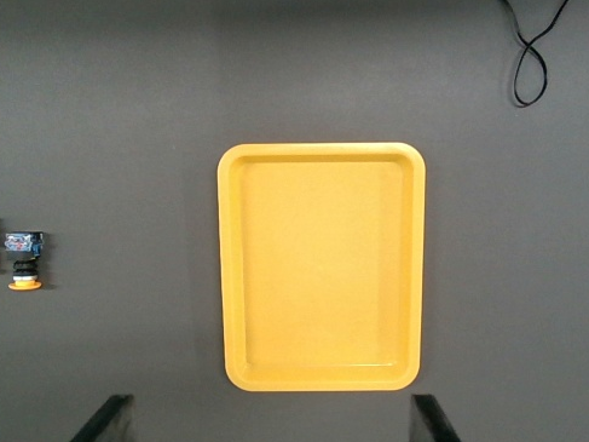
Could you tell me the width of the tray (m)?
0.264

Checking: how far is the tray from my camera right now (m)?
0.635

